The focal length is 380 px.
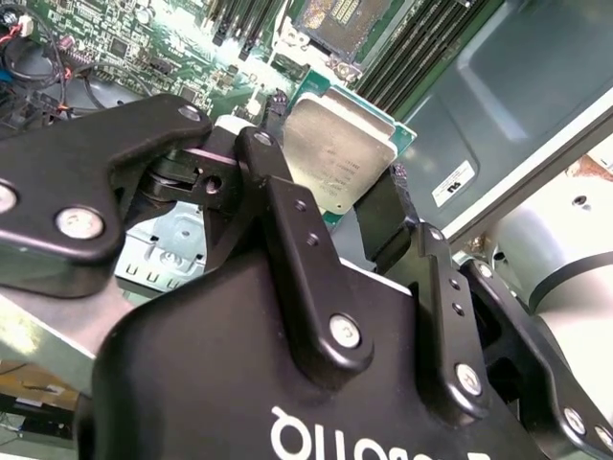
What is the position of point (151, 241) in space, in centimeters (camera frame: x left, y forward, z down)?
(12.7, 31.6, 1.1)

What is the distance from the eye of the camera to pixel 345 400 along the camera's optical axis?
2.61 inches

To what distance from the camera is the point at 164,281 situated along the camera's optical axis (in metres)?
0.35

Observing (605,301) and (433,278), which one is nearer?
(433,278)

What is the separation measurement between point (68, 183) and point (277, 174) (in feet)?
0.17

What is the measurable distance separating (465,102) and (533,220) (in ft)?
0.60

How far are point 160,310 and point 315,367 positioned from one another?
0.090ft

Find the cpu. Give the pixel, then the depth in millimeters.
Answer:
(335,158), 146 millimeters

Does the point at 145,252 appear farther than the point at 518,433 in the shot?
Yes

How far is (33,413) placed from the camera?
228.1 centimetres

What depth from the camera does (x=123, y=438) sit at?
48 millimetres

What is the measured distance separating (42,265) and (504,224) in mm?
422

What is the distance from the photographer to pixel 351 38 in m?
0.28

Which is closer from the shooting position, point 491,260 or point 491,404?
point 491,404

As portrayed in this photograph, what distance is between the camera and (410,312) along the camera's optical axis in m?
0.10

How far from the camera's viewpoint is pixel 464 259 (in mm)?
461

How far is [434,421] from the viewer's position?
0.07m

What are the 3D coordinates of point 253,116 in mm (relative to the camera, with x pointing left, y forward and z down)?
(43, 322, -95)
